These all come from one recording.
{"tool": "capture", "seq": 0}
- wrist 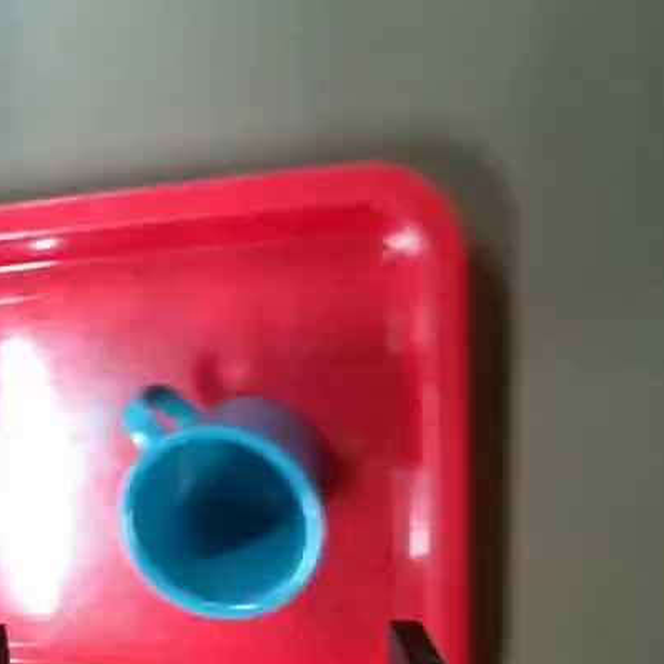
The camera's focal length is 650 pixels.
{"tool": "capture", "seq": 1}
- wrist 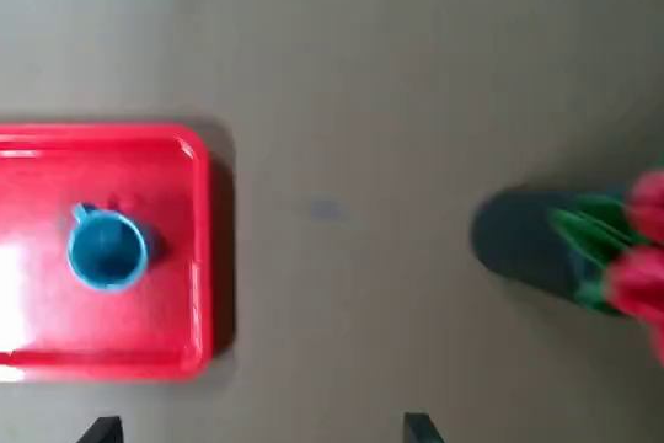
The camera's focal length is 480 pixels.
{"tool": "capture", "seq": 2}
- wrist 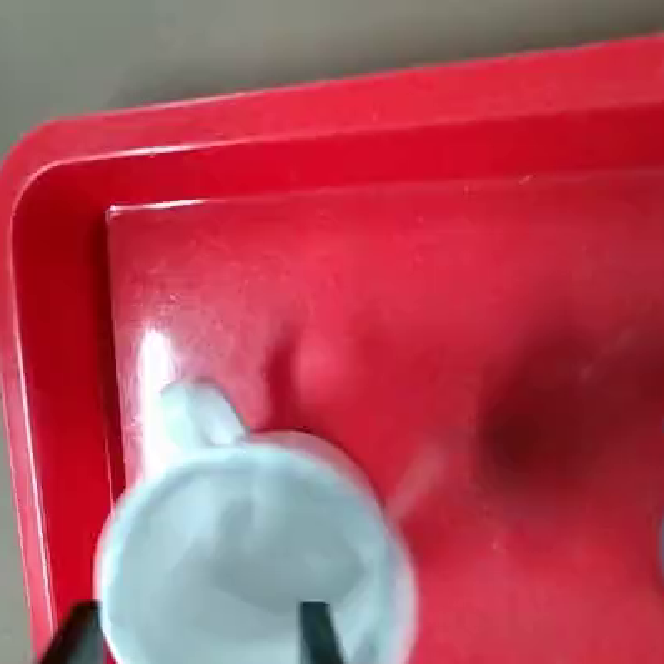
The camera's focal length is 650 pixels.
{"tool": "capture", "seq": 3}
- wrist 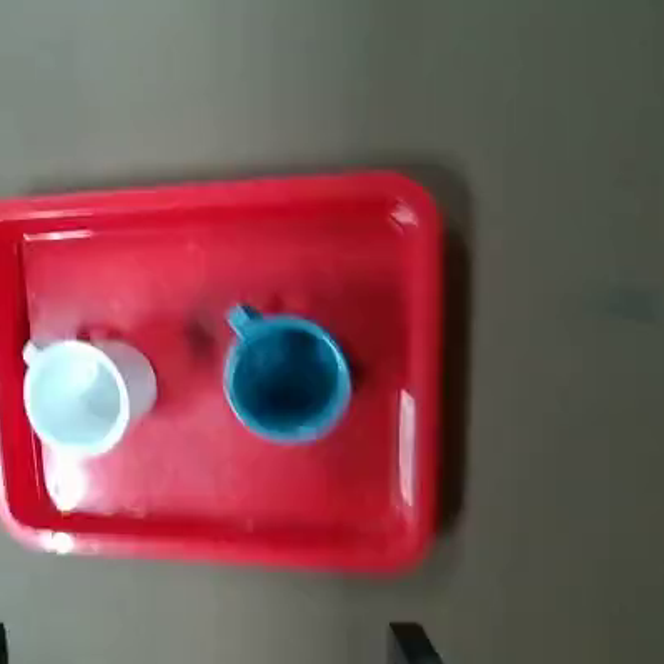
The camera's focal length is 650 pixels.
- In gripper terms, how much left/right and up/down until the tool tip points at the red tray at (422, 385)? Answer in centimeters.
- 12.5 centimeters to the right and 3.5 centimeters up, then it's aligned.
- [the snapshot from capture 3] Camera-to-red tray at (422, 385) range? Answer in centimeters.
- The red tray at (422, 385) sits about 41.4 centimeters away.
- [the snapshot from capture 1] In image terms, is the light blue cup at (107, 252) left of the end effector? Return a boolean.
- true
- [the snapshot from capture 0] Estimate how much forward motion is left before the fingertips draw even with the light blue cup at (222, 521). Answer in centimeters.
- Close to 14.0 centimeters.
